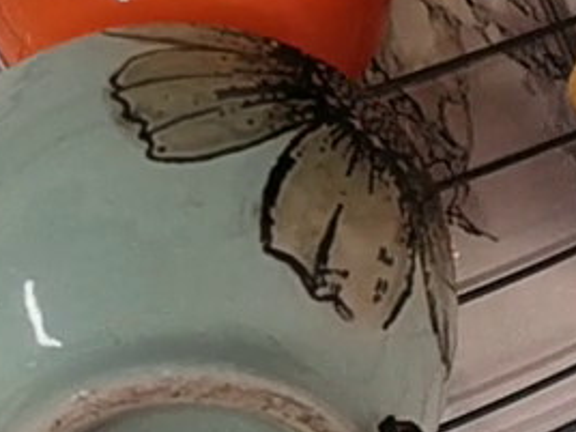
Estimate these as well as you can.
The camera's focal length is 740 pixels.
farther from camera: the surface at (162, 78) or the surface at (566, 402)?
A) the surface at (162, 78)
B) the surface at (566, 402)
B
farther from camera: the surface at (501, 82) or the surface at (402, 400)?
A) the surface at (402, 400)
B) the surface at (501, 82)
B
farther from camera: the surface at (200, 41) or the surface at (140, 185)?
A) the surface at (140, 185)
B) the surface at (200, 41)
B
